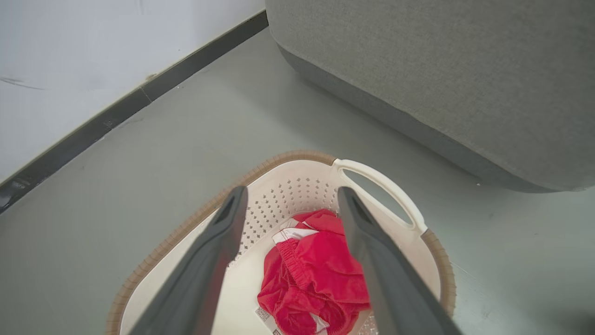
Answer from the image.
- Compare the point at (x=145, y=78) with the point at (x=516, y=208): which one is closer to the camera?
- the point at (x=516, y=208)
- Compared with the point at (x=263, y=84), is the point at (x=273, y=217) farther from the camera? (yes/no)
- no
- Checking: how far is the point at (x=334, y=269) from my camera right now?
- approximately 294 millimetres
